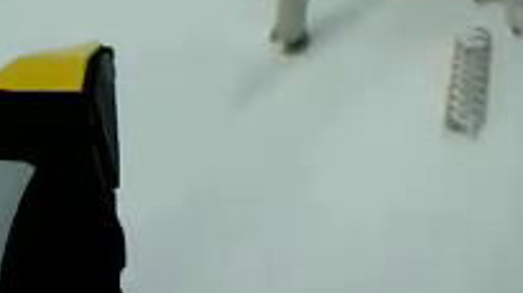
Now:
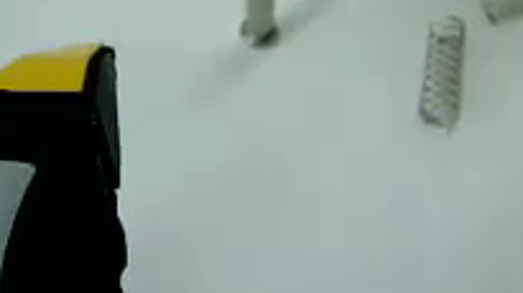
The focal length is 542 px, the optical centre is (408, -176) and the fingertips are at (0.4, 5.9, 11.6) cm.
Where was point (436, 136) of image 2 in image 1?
[461, 145]
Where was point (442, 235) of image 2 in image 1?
[464, 241]
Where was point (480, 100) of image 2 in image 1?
[505, 110]
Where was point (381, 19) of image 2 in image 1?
[409, 29]
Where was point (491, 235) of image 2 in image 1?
[511, 241]
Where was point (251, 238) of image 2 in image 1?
[273, 241]
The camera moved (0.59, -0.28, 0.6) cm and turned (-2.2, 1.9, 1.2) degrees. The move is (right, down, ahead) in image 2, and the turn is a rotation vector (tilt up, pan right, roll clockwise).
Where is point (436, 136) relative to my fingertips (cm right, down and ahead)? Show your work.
Same point in image 1: (461, 145)
Lens distortion: too large to triangulate
Estimated depth ≈ 18.5 cm
Right of the camera ≈ 1.1 cm
Down from the camera ≈ 12.2 cm
From the fingertips = (right, down, depth) - fingertips = (1.1, 12.2, 18.5) - (0.4, 5.9, 11.6) = (0.7, 6.3, 6.9) cm
If I closed now, would that point be between the fingertips? no
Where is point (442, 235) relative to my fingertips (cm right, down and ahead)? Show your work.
Same point in image 1: (464, 241)
Lens distortion: too large to triangulate
Estimated depth ≈ 14.5 cm
Right of the camera ≈ 1.1 cm
Down from the camera ≈ 14.1 cm
From the fingertips = (right, down, depth) - fingertips = (1.1, 14.1, 14.5) - (0.4, 5.9, 11.6) = (0.7, 8.2, 2.9) cm
If I closed now, would that point be between the fingertips? no
